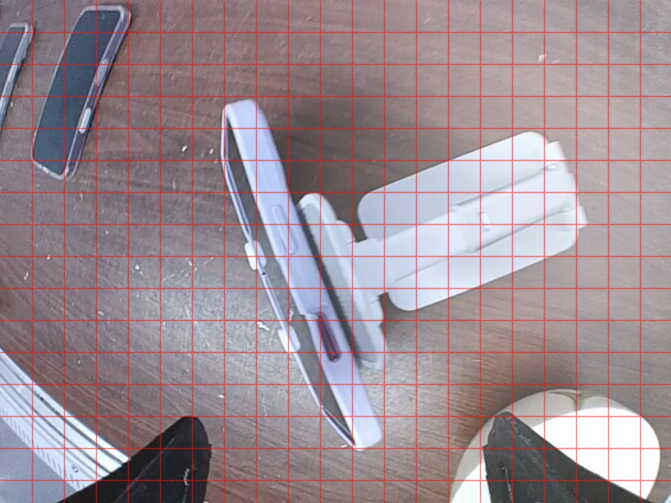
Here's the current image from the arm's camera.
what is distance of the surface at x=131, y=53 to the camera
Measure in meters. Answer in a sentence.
The surface at x=131, y=53 appears at a camera distance of 0.215 m.
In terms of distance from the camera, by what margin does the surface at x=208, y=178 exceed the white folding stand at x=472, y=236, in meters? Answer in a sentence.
The depth of the surface at x=208, y=178 exceeds that of the white folding stand at x=472, y=236 by 0.069 m.
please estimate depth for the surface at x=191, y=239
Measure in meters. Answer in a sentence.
The surface at x=191, y=239 has a depth from the camera of 0.214 m.
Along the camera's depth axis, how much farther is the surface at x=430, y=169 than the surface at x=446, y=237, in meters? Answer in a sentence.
Seen from the camera, the surface at x=430, y=169 lies further off than the surface at x=446, y=237 by about 0.040 m.
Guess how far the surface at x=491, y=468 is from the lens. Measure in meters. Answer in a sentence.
The estimated depth of the surface at x=491, y=468 from the camera is 0.086 m.
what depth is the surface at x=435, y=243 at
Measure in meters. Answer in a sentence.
The estimated depth of the surface at x=435, y=243 from the camera is 0.139 m.
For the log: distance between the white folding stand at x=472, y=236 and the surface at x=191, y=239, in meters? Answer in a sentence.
Measured point to point, the white folding stand at x=472, y=236 and the surface at x=191, y=239 are 0.167 m apart.
